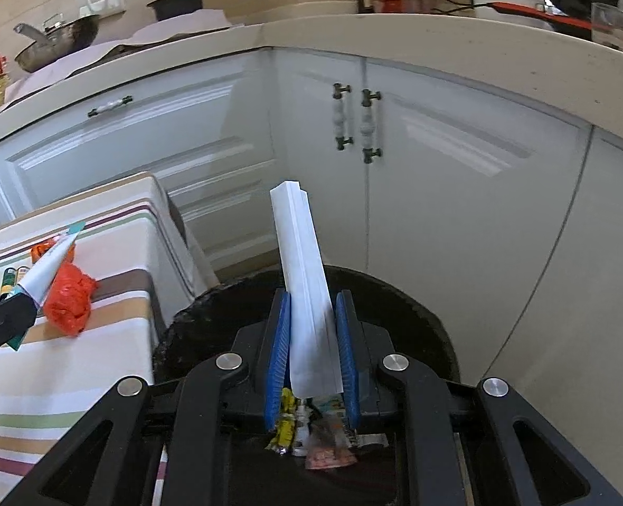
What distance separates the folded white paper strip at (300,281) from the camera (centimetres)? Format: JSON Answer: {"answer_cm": 12.7}
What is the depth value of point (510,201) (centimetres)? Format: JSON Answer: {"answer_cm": 29.3}
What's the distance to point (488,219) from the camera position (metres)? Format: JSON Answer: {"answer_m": 0.333}
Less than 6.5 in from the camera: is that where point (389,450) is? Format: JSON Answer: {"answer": false}
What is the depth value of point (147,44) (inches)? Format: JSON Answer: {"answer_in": 22.3}
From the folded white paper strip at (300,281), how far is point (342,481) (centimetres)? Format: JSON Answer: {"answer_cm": 29.1}
